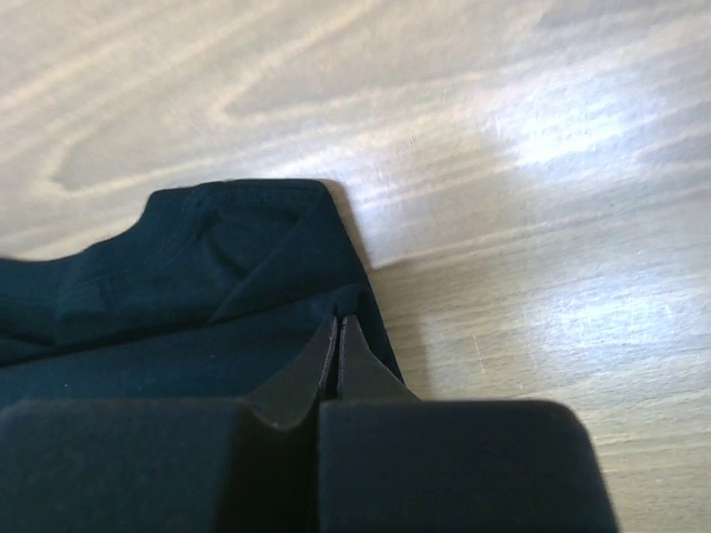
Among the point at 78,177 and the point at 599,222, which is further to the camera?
the point at 78,177

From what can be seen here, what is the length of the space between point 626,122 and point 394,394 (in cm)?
14.3

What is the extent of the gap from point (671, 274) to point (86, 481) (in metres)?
0.20

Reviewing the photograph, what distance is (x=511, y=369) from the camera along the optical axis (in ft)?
0.62

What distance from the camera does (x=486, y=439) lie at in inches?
1.28

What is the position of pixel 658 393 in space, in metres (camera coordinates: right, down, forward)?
(0.123, 0.051, 0.176)

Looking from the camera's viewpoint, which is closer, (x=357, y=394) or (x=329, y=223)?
(x=357, y=394)

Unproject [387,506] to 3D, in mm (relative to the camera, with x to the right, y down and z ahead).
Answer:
(2, 16, 30)

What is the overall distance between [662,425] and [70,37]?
32.0cm

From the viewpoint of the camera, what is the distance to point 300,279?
0.621 feet

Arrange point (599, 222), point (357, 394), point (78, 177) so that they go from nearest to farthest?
point (357, 394) → point (599, 222) → point (78, 177)

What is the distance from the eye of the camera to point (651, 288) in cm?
16.9

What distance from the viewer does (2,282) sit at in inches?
9.59

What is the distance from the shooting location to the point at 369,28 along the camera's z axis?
17.5 cm

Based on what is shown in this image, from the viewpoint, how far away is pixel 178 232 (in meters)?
0.20

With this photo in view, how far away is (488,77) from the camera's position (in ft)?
0.55

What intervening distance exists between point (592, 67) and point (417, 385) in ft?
0.48

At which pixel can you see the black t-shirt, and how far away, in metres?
(168,289), 0.209 metres
